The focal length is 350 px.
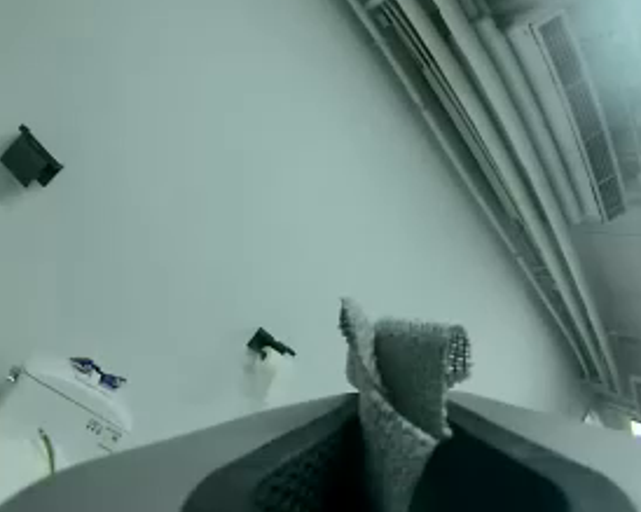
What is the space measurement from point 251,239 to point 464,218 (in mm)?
1372

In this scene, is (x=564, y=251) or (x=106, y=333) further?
(x=564, y=251)

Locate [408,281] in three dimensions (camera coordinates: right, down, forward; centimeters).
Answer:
(49.3, 15.2, 196.6)

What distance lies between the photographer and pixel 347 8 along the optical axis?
1578 millimetres

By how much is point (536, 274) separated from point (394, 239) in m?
1.443

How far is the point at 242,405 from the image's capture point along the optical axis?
1574 millimetres

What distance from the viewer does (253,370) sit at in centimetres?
158.8

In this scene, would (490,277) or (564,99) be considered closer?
(564,99)

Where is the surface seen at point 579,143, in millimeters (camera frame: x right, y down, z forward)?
(1281, -557, 1417)

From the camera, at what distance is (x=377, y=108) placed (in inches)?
68.58

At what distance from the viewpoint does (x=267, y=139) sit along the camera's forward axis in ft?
4.923

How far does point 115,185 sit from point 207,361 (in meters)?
0.779

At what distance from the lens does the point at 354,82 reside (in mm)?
1660

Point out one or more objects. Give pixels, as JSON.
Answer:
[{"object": "grey knitted cloth", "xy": [405, 386]}]

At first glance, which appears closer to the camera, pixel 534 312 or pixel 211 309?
pixel 211 309

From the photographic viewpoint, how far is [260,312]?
5.163ft

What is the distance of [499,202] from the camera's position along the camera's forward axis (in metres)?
2.171

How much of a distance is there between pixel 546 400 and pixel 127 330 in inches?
144.97
